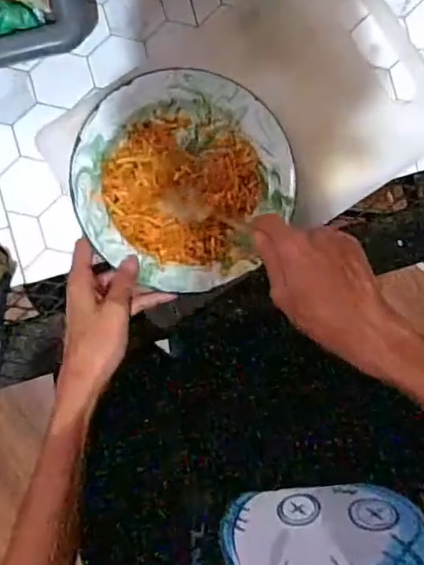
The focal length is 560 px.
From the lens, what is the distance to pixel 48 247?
1.940ft

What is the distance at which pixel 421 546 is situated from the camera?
0.326 m

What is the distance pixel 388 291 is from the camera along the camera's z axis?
35.73 inches

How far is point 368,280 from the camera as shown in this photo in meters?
0.429

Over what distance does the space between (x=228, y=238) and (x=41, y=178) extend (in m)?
0.209

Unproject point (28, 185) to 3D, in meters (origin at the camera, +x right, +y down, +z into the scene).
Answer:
(-0.194, -0.103, 0.581)

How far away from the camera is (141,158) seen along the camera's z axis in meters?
0.541

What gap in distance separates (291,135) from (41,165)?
272 millimetres

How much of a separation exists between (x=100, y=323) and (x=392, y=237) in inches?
13.61

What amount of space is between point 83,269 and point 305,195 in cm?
25.7

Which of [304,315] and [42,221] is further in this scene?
[42,221]

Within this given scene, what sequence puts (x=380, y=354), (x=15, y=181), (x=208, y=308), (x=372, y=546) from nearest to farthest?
(x=372, y=546), (x=380, y=354), (x=208, y=308), (x=15, y=181)

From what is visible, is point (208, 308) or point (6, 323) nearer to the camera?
point (208, 308)

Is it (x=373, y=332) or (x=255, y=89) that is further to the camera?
(x=255, y=89)

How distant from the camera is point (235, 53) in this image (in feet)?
1.899

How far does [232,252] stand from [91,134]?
17.8 cm

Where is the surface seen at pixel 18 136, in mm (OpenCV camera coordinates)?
(-205, -155, 570)

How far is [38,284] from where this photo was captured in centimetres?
60.1

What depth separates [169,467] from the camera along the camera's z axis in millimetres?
477

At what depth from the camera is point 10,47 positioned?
0.492 m

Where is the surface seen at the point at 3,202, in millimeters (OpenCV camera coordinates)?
(-220, -85, 580)

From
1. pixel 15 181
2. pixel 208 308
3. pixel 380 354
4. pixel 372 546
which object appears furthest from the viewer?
pixel 15 181

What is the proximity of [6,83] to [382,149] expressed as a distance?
1.349ft
